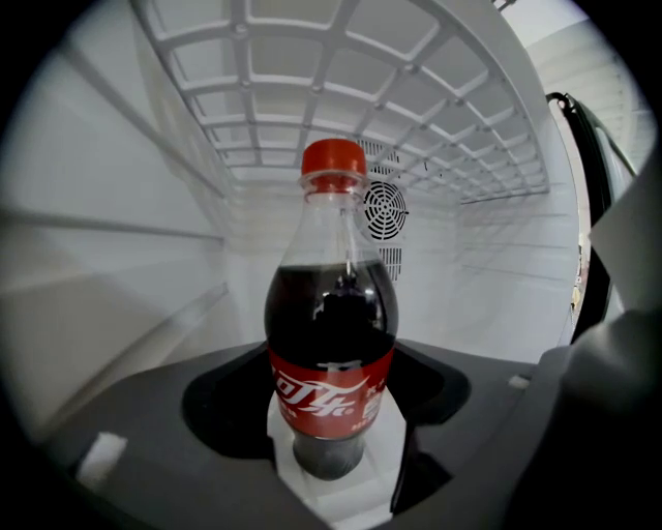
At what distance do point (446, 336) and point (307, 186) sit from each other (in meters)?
0.352

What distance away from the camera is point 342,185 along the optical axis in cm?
8.9

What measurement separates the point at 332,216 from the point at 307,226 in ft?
0.053

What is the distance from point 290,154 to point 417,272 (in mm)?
237

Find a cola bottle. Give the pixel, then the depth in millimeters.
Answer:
(331, 342), 75 millimeters

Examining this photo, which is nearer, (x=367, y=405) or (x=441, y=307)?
(x=367, y=405)

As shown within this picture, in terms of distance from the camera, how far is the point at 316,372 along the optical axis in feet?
0.240

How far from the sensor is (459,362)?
6.4 cm

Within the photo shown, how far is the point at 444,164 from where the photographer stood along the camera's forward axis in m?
0.117

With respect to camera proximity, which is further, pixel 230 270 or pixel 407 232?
pixel 407 232

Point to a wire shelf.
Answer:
(362, 93)

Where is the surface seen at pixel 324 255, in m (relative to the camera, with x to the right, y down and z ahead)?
(-0.003, -0.005, 0.084)

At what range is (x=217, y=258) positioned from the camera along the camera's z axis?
0.126 metres

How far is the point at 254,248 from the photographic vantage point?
15.0cm

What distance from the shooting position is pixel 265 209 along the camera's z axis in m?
0.148

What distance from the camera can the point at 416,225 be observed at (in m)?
0.209

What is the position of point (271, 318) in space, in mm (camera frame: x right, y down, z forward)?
(-37, 34, 92)

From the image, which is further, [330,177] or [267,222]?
[267,222]

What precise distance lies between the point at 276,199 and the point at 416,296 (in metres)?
0.244
